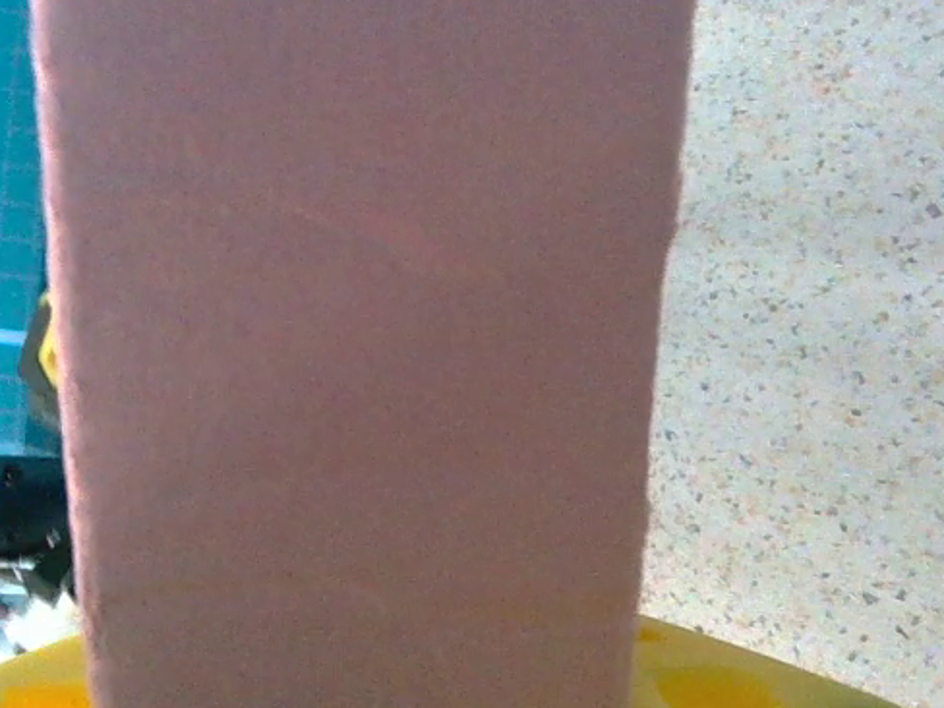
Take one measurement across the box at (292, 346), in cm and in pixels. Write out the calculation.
Real size ≈ 4.2 cm
Edges: (60, 346), (656, 346)
Apparent size = 656 − 60 = 596 px
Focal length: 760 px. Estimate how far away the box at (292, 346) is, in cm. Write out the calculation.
Depth = focal length × real size ÷ apparent size = 760 × 4.2 ÷ 596 = 5.4 cm
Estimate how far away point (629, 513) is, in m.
0.056
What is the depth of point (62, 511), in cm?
34.7
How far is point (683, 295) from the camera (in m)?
0.307
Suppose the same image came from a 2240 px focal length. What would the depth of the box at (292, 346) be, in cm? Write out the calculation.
Depth = focal length × real size ÷ apparent size = 2240 × 4.2 ÷ 596 = 15.8 cm
